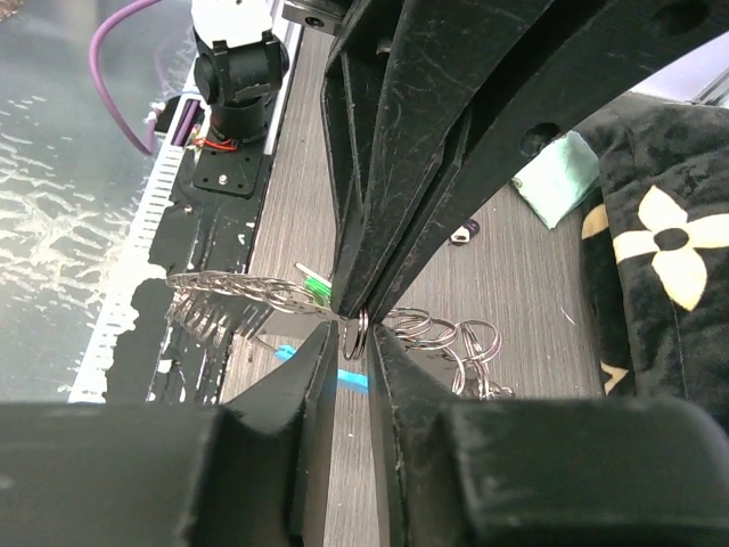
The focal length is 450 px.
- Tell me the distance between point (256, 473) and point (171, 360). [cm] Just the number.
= 42.4
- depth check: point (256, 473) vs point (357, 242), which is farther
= point (357, 242)
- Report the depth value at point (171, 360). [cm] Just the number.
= 43.1
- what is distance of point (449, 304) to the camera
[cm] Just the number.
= 51.0
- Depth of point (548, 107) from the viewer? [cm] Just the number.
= 9.1
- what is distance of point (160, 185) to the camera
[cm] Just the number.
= 50.9
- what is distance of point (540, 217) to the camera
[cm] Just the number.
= 58.1
